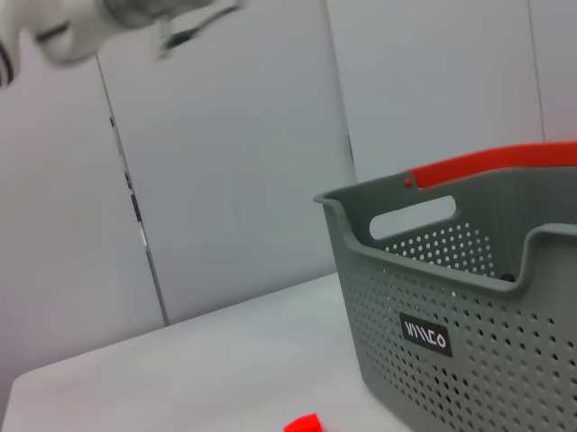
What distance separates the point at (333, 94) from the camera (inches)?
36.4 in
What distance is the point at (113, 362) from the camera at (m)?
0.764 m
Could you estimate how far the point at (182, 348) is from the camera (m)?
0.757 m
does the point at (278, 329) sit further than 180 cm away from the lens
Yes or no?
no
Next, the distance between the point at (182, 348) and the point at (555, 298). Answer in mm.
575 mm
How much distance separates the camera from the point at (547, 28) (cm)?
59.7 cm
